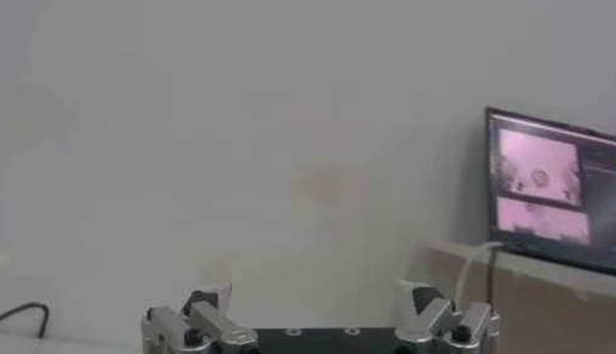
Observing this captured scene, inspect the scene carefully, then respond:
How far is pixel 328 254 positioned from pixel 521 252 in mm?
313

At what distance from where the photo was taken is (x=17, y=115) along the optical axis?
25.59 inches

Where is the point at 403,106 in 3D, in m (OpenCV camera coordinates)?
(0.181, -0.133, 0.792)

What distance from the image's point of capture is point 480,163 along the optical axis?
81.8cm

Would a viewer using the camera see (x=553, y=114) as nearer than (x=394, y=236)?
No

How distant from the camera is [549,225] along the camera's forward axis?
2.387 ft

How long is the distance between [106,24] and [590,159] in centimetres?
93.6

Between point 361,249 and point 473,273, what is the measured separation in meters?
0.199

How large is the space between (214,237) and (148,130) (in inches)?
8.45

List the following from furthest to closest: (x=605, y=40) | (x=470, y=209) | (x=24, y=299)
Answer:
(x=605, y=40), (x=470, y=209), (x=24, y=299)

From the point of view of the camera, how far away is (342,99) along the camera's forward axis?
0.767m

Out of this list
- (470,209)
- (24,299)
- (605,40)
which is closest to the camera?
(24,299)

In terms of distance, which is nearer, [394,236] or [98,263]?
[98,263]

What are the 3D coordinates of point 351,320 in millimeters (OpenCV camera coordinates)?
(79, 262, 735)

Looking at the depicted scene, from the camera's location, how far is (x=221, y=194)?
0.705 m

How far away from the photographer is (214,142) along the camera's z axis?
710mm

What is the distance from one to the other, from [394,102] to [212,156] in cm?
35.5

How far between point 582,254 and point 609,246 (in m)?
0.071

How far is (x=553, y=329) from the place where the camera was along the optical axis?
707 mm

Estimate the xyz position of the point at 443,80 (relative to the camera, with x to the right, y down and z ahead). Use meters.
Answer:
(0.266, -0.188, 0.816)

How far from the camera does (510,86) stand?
0.847m

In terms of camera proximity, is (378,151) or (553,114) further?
(553,114)

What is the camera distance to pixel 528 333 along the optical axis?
27.17 inches
